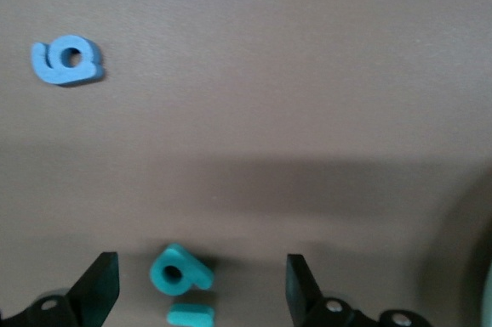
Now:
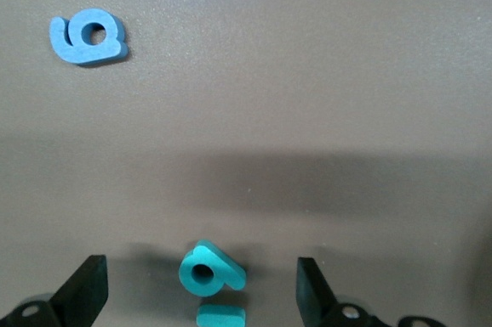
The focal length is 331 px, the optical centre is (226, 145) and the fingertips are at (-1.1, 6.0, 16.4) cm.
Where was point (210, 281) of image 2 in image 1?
[180, 281]
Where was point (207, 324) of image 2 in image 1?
[177, 322]
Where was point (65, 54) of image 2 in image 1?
[45, 76]
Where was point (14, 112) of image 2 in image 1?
[0, 127]
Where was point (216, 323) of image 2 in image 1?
[186, 320]
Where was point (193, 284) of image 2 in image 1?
[164, 284]
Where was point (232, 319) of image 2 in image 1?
[201, 317]
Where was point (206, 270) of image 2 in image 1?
[175, 271]
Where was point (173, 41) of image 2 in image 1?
[143, 62]
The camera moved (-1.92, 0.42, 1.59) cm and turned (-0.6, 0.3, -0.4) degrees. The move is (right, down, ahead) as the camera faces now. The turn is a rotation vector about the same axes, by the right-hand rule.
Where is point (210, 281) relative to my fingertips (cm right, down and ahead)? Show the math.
In image 1: (180, 281)
Lens distortion: small
With the camera's turn undone = (180, 281) rotated by (0.6, -0.3, 0.4) degrees = (177, 277)
Shift in x = 177 − 210 = -33 px
Pixels from centre = 177 − 226 = -49 px
Depth = (focal length × move right − pixels from centre × move ahead) / shift = (331 × (-1.92) − (-49) × 1.59) / (-33) = (-635.52 − (-77.91)) / (-33) = -557.61 / (-33) = 16.9 cm
Right of the camera = (x − centre x) × depth / focal length = (210 − 226) × 16.9 / 331 = -0.8 cm
Down from the camera = (y − centre y) × depth / focal length = (281 − 145) × 16.9 / 331 = 6.9 cm
Offset = (right, down, depth) − fingertips = (-0.8, 6.9, 16.9) − (-1.1, 6.0, 16.4) = (0.3, 0.9, 0.5) cm
Between the fingers? maybe
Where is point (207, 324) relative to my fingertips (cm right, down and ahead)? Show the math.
In image 1: (177, 322)
Lens distortion: small
With the camera's turn undone = (177, 322) rotated by (0.6, -0.3, 0.4) degrees = (174, 317)
Shift in x = 174 − 207 = -33 px
Pixels from centre = 174 − 226 = -52 px
Depth = (focal length × move right − pixels from centre × move ahead) / shift = (331 × (-1.92) − (-52) × 1.59) / (-33) = (-635.52 − (-82.68)) / (-33) = -552.84 / (-33) = 16.8 cm
Right of the camera = (x − centre x) × depth / focal length = (207 − 226) × 16.8 / 331 = -1.0 cm
Down from the camera = (y − centre y) × depth / focal length = (324 − 145) × 16.8 / 331 = 9.1 cm
Offset = (right, down, depth) − fingertips = (-1.0, 9.1, 16.8) − (-1.1, 6.0, 16.4) = (0.1, 3.1, 0.4) cm
Between the fingers? no
